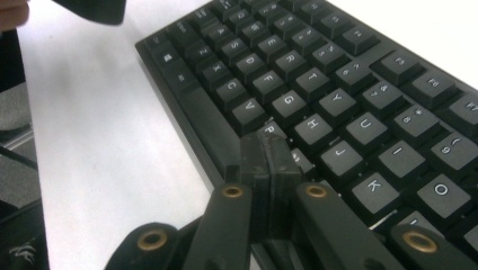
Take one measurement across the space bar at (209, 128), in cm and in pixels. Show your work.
Actual size ≈ 1.6 cm
Opposite edges: (198, 136), (224, 120)
Size in pixels = sqrt((224 - 198)^2 + (136 - 120)^2) = 31 px
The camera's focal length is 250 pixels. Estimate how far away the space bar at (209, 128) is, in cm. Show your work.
Distance = focal length * actual size / size in pixels = 250 * 1.6 / 31 = 12.9 cm
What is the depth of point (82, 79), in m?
0.198
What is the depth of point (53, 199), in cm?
14.6
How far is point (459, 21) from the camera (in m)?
0.163
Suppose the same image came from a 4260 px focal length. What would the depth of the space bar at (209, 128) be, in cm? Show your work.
Distance = focal length * actual size / size in pixels = 4260 * 1.6 / 31 = 219.9 cm
